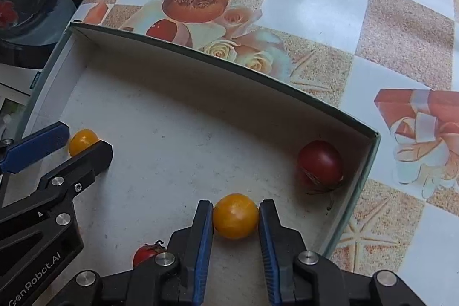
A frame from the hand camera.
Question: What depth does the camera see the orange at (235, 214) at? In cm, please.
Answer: 11.1cm, roughly.

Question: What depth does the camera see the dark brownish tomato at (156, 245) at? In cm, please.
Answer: 12.5cm, roughly.

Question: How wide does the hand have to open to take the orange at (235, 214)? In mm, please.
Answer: roughly 21mm

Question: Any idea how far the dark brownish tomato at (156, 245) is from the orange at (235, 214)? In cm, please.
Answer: Approximately 4.8cm.

